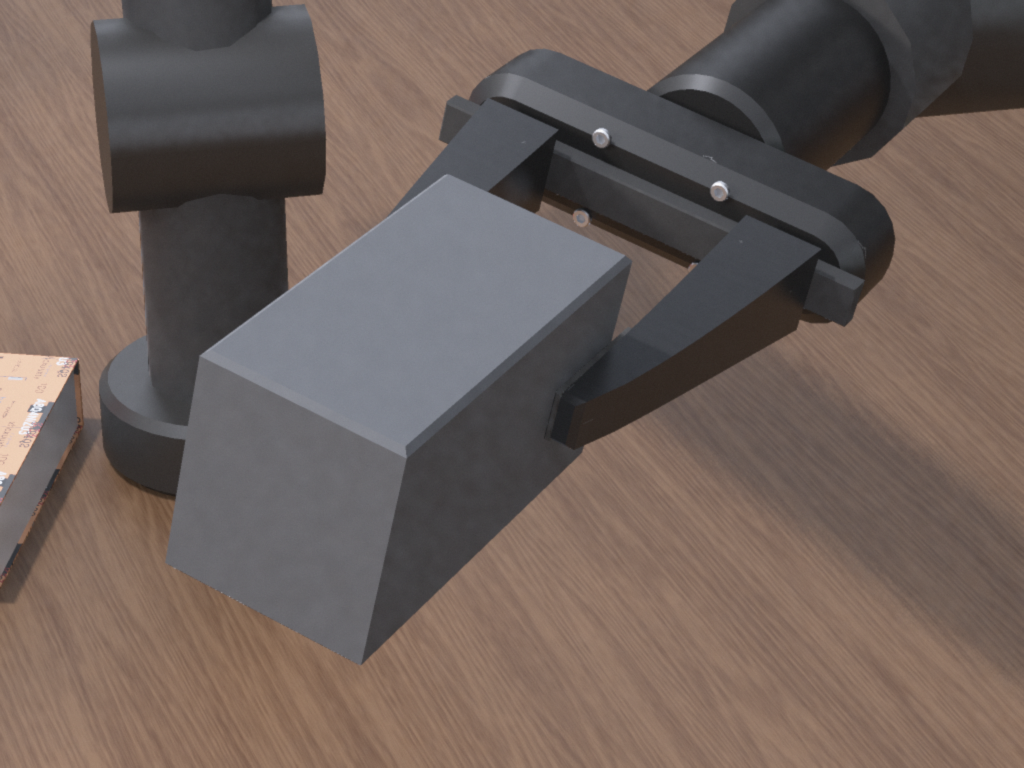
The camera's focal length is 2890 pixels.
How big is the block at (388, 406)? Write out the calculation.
Physical size ≈ 11.7 cm
Opposite edges: (204, 583), (571, 231)
Size in the image = √((571 − 204)² + (583 − 231)²) = 509 px
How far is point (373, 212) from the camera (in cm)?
143.1
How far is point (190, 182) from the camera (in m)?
1.134
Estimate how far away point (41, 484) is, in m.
1.193
